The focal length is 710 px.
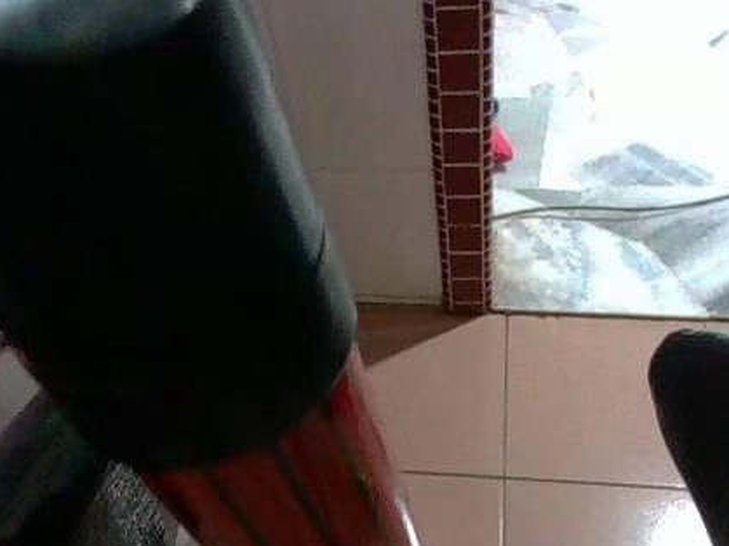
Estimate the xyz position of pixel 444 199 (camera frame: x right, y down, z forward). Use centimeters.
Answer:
(10.8, -9.8, 94.4)

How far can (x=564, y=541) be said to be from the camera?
815mm

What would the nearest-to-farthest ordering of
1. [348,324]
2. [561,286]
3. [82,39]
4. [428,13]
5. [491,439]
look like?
[82,39]
[348,324]
[428,13]
[491,439]
[561,286]

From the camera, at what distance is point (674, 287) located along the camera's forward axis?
1050mm

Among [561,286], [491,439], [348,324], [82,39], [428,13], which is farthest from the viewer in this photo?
[561,286]

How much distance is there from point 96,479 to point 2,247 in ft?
0.094

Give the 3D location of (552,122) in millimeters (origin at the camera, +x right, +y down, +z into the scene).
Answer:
(370, -296, 1386)

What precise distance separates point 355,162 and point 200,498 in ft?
2.929

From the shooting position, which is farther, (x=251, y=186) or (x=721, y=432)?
(x=721, y=432)

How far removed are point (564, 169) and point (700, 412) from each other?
125.4 centimetres

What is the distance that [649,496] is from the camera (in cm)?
83.8

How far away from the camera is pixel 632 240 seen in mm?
1133

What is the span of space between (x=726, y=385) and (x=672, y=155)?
4.324 feet

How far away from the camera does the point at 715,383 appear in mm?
83

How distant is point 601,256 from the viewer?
1.116 metres

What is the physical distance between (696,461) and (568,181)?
1.227 metres

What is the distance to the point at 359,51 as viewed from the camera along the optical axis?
2.735 feet

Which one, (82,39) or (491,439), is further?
(491,439)

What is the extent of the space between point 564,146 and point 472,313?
1.466 ft

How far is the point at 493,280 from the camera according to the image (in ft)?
3.639

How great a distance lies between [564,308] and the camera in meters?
1.051

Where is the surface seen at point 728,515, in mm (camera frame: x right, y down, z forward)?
(42, 28, 78)
